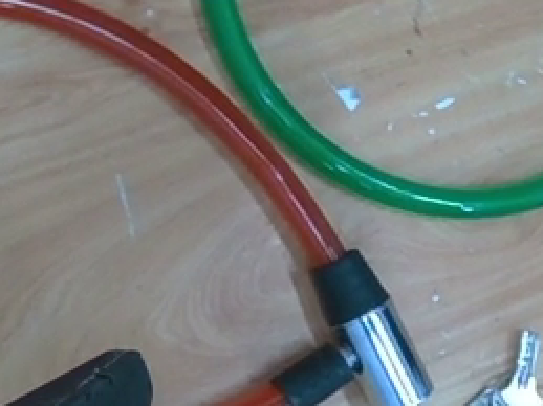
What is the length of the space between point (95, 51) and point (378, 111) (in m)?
0.106

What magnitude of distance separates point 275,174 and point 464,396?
0.116 metres

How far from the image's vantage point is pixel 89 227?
0.321m

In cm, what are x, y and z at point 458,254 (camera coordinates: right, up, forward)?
(7.5, -2.1, 35.7)

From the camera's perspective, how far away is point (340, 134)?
349 millimetres

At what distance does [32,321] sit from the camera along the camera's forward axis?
31.2 cm

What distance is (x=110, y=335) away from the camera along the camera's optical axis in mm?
318

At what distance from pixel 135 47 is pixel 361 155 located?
0.092m

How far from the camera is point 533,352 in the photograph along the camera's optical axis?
356 millimetres

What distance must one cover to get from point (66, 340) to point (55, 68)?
9.2 centimetres

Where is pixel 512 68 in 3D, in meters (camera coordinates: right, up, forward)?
(0.101, 0.056, 0.373)

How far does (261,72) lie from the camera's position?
333 mm

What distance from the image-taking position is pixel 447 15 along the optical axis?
367 millimetres

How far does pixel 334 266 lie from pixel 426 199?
49 millimetres

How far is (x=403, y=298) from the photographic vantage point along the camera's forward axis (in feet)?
1.142

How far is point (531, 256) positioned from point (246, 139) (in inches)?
5.09

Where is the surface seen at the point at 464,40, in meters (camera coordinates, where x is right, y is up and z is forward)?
(0.080, 0.066, 0.368)

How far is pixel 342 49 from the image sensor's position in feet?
1.158
